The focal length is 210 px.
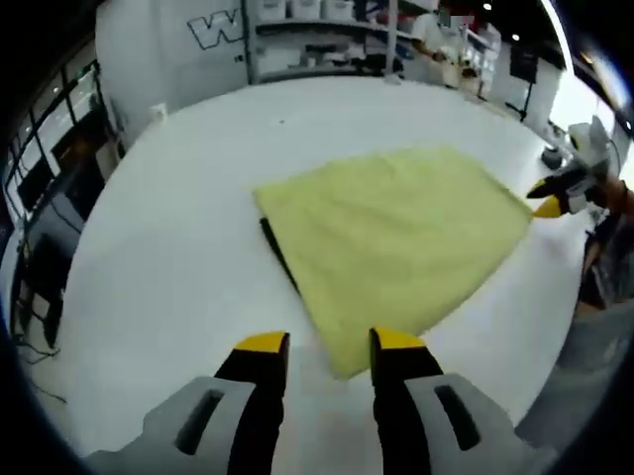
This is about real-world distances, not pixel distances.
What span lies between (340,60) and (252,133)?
7.366 ft

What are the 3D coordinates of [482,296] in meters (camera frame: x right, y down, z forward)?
(0.155, 0.057, 0.152)

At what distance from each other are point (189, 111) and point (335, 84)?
1.905ft

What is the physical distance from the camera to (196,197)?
0.242 m

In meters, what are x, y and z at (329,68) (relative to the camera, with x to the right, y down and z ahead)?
(0.080, -1.689, 1.613)

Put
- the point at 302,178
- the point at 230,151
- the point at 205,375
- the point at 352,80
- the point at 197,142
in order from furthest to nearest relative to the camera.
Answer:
the point at 352,80 > the point at 197,142 > the point at 230,151 > the point at 302,178 > the point at 205,375

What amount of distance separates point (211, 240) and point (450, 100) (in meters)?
1.096

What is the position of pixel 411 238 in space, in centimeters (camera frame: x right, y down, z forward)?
(8.8, 0.2, 19.3)

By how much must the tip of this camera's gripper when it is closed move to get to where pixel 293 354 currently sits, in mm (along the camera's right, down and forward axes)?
(-17, 34, 9)

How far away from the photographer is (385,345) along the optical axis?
8.7 centimetres

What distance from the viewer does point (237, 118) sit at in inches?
16.97

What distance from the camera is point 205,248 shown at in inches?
7.48

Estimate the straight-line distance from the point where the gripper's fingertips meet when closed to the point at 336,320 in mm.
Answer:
29

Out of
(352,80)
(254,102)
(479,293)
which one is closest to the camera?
(479,293)

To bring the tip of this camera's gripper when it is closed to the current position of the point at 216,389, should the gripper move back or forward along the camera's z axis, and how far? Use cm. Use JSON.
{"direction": "back", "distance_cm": 7.2}

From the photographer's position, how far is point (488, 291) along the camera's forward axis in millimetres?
154

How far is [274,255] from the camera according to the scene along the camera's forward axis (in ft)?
0.610

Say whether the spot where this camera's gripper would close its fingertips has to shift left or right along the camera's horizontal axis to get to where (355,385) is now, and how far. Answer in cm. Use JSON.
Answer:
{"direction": "right", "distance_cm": 2.6}

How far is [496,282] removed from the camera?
0.521ft

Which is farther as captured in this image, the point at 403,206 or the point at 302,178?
the point at 302,178

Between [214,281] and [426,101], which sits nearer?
[214,281]

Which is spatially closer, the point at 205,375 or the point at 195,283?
the point at 205,375

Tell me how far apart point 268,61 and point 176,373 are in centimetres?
222.8

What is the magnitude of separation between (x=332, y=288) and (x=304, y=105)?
0.486 metres

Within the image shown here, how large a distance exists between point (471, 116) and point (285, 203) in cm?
83.2

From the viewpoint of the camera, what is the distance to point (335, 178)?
245mm

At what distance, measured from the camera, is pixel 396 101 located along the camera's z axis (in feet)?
1.729
